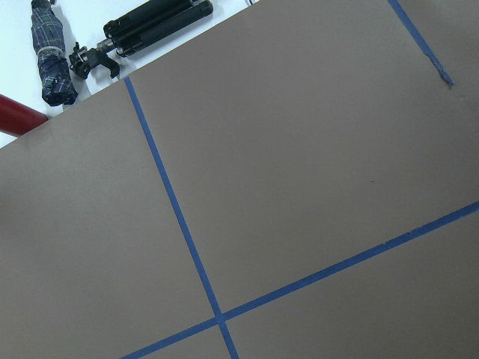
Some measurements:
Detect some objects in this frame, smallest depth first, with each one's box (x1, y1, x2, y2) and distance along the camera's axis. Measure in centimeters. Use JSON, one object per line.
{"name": "red cylinder", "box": [0, 94, 48, 137], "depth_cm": 59.5}
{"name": "black folded tripod", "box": [69, 0, 213, 79], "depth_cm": 62.5}
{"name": "black plaid umbrella", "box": [31, 0, 78, 106], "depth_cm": 66.4}

